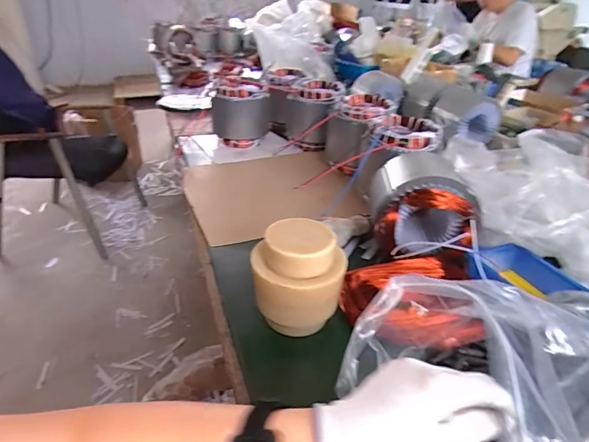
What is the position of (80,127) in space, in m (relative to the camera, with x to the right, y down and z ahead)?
(-1.342, -0.587, 2.492)

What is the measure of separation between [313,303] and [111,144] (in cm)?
197.2

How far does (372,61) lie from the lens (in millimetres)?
2022

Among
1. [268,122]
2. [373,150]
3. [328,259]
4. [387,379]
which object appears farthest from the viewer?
[268,122]

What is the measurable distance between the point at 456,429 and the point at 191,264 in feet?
5.77

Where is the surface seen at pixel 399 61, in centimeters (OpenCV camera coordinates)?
(46.7, -71.0, 176.7)

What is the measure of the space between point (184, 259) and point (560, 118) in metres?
1.63

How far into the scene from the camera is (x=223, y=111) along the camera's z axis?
4.398ft

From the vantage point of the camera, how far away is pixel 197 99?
5.058 feet

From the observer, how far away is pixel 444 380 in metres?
0.27

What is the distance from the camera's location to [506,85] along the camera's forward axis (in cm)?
136.5

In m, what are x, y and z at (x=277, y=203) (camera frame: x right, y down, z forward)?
(-0.038, -0.038, 0.888)

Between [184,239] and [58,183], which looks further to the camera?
[58,183]

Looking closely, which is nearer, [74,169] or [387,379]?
[387,379]

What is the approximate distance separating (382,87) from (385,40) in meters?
0.95

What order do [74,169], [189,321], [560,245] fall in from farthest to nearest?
[74,169] > [189,321] > [560,245]

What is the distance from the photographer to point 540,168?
0.58 metres

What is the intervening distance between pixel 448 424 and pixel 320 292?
0.21m

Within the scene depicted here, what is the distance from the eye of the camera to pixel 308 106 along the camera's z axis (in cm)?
112.6

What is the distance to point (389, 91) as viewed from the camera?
1351 mm

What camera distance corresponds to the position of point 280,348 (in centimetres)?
55.5

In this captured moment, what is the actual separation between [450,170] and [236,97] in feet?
2.19

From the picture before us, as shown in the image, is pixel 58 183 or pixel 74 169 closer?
pixel 74 169
